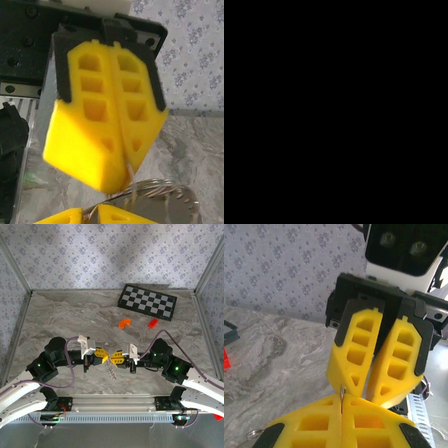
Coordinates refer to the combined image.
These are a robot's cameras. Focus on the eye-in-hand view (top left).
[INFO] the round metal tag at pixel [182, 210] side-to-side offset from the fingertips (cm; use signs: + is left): -4
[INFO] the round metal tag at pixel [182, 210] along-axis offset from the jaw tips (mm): 14
